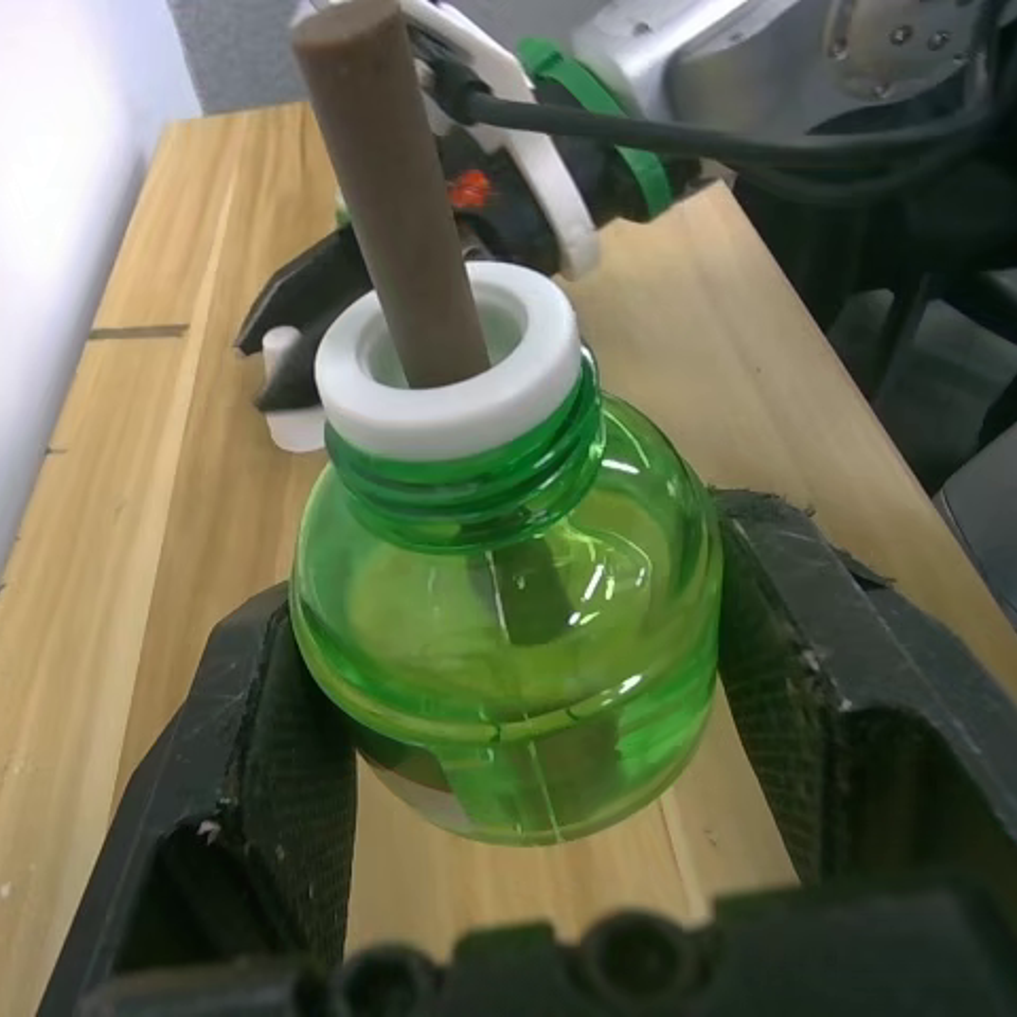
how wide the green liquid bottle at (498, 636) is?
About 1.6 inches, judging by the image.
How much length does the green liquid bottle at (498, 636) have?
2.3 inches.
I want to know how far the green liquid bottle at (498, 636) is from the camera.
The green liquid bottle at (498, 636) sits about 2.9 inches away.
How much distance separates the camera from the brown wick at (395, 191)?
I'd estimate 2.5 inches.
